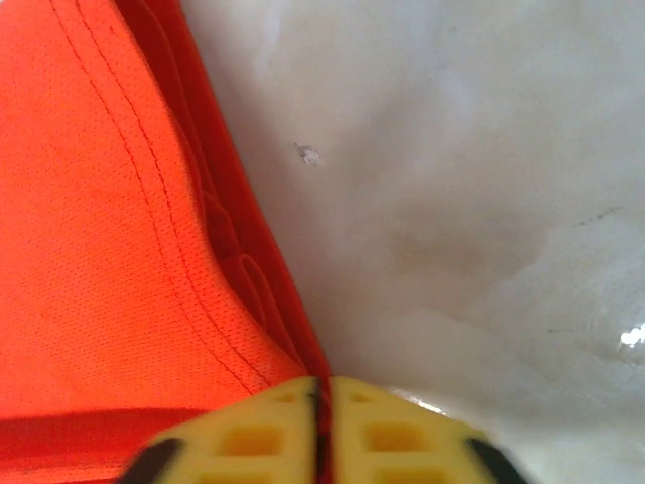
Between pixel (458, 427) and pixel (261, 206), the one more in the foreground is pixel (458, 427).
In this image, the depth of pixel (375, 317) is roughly 9.7 centimeters.
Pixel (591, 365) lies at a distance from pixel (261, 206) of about 8.2 centimeters.
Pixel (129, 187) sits 10.3 centimeters from the camera.
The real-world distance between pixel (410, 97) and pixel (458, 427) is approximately 6.5 centimeters.
